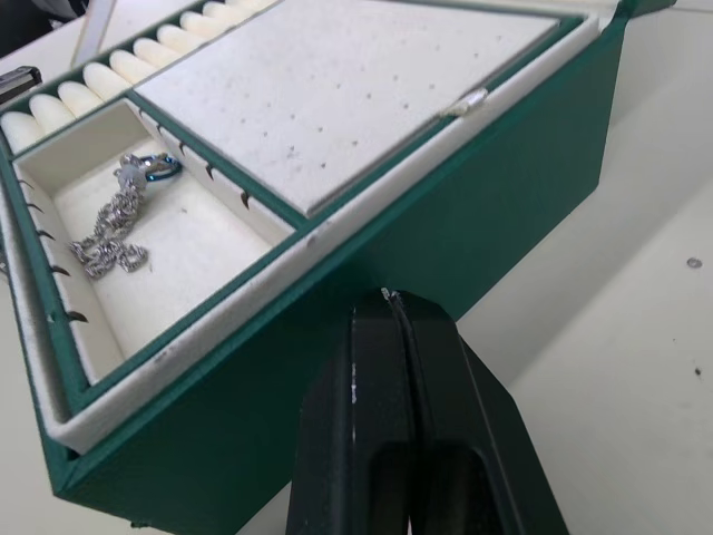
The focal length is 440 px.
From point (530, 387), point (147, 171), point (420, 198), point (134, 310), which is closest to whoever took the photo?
point (420, 198)

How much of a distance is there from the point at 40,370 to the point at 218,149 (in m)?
0.075

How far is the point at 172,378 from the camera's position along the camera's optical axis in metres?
0.078

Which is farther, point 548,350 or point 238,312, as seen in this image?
point 548,350

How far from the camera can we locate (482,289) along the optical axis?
129 millimetres

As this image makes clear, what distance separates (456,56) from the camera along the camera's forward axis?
0.123 m

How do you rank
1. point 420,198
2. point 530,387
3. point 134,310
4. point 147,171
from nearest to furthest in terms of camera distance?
1. point 420,198
2. point 530,387
3. point 134,310
4. point 147,171

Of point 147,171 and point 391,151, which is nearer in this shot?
point 391,151

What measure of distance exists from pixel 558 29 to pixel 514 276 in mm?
70

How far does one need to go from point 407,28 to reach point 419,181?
0.079 m

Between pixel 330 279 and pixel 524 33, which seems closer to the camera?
pixel 330 279

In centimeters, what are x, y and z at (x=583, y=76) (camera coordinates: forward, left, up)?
(10.9, -5.8, 4.8)

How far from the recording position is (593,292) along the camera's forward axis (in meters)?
0.126

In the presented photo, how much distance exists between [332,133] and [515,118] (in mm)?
46

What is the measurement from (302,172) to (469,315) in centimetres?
6.4

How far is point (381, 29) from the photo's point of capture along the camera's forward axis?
151 mm

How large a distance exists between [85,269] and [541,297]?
15.1cm

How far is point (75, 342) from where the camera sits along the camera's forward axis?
9.3 centimetres

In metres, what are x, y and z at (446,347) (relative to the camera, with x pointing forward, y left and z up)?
(0.069, -0.014, -0.013)

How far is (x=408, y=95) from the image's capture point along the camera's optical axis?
0.117m

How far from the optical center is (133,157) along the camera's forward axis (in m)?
0.177

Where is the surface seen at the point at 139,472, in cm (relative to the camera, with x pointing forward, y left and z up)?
(8.0, 4.0, -3.8)

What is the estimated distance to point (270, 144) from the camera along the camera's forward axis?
123 mm
